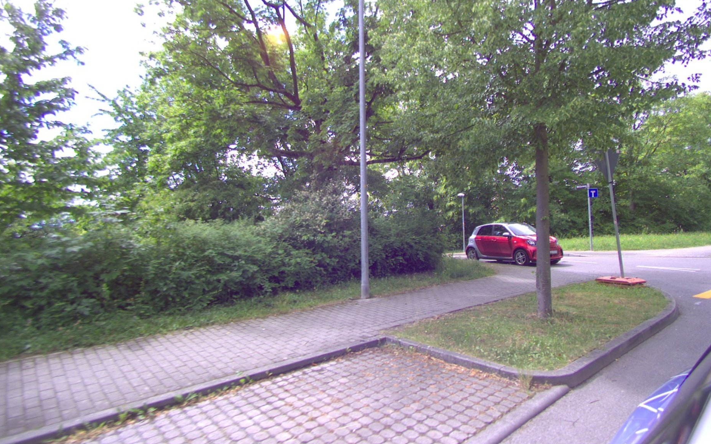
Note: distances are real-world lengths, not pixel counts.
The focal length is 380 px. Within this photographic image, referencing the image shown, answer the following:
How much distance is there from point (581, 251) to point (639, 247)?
2.63m

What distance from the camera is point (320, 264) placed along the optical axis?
824cm

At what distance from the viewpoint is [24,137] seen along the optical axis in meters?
6.10

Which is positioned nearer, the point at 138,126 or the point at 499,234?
the point at 499,234

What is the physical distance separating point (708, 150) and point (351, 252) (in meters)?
29.1

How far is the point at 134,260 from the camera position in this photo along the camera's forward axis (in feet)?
17.7

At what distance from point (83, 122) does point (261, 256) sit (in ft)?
16.4

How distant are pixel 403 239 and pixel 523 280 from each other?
9.38 feet

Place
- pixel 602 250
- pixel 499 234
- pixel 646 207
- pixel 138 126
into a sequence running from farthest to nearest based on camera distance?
pixel 646 207, pixel 138 126, pixel 602 250, pixel 499 234

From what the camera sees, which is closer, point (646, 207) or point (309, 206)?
point (309, 206)

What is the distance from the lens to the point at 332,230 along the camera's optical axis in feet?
28.9

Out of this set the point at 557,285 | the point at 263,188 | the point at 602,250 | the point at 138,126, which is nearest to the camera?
the point at 557,285

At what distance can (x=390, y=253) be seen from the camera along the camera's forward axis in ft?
31.0

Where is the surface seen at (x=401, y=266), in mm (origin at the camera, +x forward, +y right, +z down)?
(9510, 1134, 1055)

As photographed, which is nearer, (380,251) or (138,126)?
(380,251)

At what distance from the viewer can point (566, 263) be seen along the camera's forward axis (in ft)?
44.1

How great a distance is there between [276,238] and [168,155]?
873cm

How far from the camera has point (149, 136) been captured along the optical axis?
1862cm

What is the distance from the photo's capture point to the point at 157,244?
653 cm

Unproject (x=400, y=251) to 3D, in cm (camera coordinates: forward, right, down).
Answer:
(921, 108, 67)

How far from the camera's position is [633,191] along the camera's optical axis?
89.7 feet

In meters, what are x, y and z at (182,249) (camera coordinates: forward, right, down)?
(5.97, -2.73, 0.42)

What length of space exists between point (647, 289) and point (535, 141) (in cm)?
407
